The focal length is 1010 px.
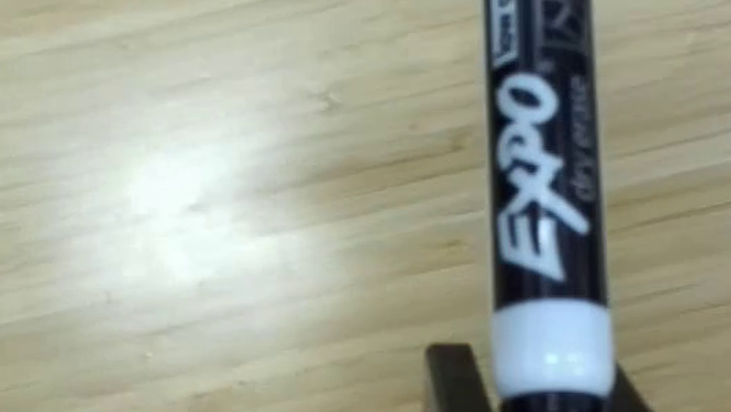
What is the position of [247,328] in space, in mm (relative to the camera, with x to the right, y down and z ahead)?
(-39, 41, 330)

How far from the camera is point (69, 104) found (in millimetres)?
331

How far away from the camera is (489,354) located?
0.330 metres

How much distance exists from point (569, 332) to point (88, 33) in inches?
9.21

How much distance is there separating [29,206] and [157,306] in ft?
0.174

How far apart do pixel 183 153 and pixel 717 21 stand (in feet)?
0.579

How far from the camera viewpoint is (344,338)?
0.331 metres

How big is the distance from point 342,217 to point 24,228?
4.11 inches

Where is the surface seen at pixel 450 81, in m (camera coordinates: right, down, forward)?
(0.027, -0.040, 0.331)

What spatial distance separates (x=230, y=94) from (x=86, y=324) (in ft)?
0.293

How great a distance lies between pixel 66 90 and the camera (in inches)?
13.01

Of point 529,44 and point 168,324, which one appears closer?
point 529,44

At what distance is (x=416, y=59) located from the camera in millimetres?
331

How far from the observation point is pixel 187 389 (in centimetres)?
33.0

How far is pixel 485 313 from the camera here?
1.097ft

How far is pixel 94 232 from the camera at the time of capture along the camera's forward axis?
0.330m

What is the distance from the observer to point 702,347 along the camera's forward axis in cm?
33.1

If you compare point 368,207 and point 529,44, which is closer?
point 529,44

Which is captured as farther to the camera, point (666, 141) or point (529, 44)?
point (666, 141)

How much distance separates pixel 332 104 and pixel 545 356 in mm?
200

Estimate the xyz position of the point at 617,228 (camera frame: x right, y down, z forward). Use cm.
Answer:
(8.2, 0.8, 33.1)
